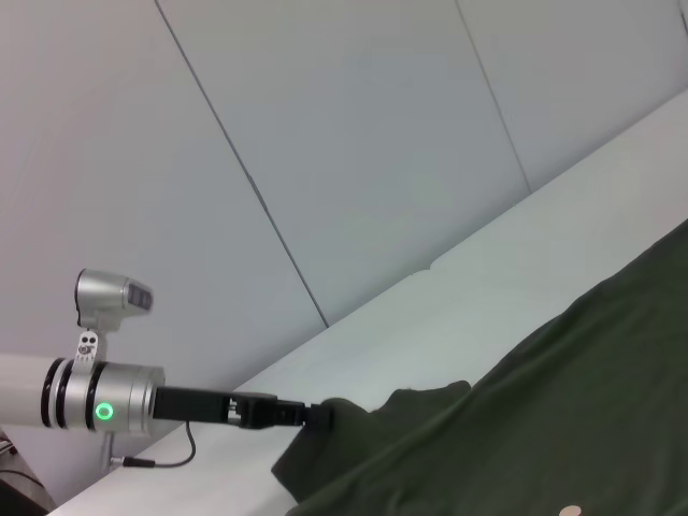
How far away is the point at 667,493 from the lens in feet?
1.226

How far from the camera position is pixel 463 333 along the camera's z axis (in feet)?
2.208

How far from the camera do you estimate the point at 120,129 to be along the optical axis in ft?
2.482

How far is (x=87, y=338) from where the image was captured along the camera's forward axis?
1.611ft

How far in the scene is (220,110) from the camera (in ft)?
2.625

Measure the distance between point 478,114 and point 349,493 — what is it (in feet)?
2.078

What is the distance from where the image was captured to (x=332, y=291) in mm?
891

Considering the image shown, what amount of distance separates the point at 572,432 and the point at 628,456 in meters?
0.046

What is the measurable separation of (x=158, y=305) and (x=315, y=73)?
0.354 metres

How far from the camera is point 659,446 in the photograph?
1.343ft

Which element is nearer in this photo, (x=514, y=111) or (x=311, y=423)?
(x=311, y=423)

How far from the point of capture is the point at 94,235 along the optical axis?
0.760 m

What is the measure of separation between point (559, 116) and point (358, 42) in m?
0.346

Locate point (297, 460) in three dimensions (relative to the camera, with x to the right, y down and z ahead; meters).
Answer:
(-0.045, 0.171, 0.557)

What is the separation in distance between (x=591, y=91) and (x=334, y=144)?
43.5cm

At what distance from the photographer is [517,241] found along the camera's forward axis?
2.746 feet

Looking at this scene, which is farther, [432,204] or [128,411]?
[432,204]

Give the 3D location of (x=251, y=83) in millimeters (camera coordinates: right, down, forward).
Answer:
(-123, -220, 810)

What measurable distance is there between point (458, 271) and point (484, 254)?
1.65 inches

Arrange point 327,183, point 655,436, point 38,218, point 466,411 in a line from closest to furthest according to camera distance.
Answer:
point 655,436 < point 466,411 < point 38,218 < point 327,183

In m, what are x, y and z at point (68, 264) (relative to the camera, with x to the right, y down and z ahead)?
(-0.323, 0.005, 0.753)

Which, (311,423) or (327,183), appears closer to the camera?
(311,423)

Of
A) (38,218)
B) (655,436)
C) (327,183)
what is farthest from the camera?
(327,183)
